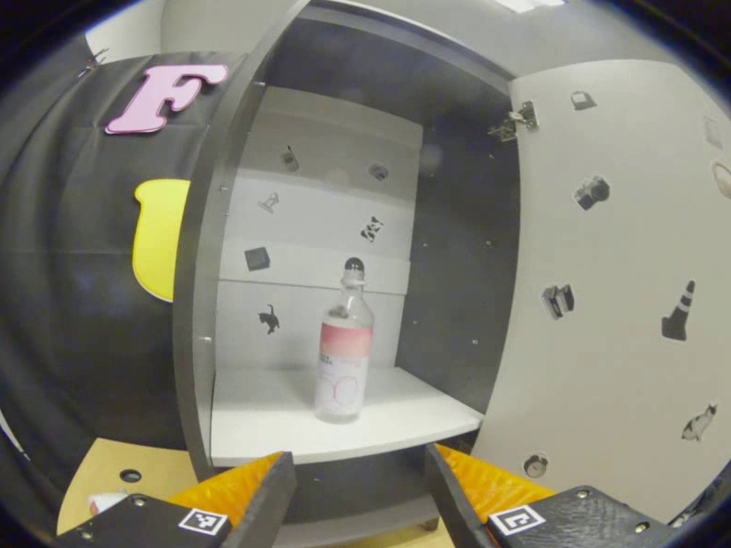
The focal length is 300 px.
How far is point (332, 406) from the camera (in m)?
0.148
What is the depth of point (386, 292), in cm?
25.5
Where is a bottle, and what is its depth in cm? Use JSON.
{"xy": [346, 324], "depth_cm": 14.0}
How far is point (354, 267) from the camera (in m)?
0.238
